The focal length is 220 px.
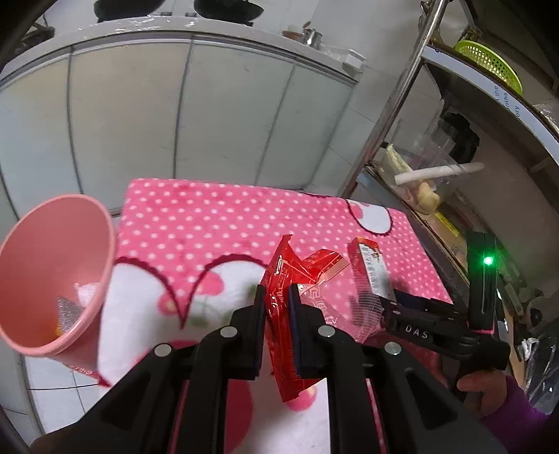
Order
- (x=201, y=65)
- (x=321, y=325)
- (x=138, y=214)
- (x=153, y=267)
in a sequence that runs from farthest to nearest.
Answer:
(x=201, y=65) > (x=138, y=214) > (x=153, y=267) > (x=321, y=325)

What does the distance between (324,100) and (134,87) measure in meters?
0.775

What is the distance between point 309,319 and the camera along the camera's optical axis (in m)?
0.088

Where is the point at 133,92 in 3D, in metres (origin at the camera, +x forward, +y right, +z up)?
(0.431, -0.438, 0.441)

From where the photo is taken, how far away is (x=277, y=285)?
130 millimetres

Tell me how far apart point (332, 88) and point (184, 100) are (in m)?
0.637

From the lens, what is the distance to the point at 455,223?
500 mm

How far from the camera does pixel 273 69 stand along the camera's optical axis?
61.0 cm

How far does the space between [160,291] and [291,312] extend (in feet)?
0.466

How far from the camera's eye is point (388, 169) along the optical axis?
0.475 metres

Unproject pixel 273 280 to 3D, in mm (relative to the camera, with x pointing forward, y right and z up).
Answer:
(132, -3, -27)

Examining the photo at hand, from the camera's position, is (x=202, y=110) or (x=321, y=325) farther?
(x=202, y=110)

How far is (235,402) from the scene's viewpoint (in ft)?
0.437

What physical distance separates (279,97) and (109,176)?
712mm

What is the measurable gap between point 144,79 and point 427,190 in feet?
2.781

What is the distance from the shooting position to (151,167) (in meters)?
0.670

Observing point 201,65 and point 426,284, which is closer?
point 426,284

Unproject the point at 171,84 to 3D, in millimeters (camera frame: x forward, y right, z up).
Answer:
(486, -332, 477)

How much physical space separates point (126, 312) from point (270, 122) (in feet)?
2.796

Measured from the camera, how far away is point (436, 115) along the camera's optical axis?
518 millimetres

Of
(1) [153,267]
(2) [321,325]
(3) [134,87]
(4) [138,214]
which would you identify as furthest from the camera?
(3) [134,87]

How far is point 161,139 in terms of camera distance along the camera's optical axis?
615mm

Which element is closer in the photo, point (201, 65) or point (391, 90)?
point (201, 65)
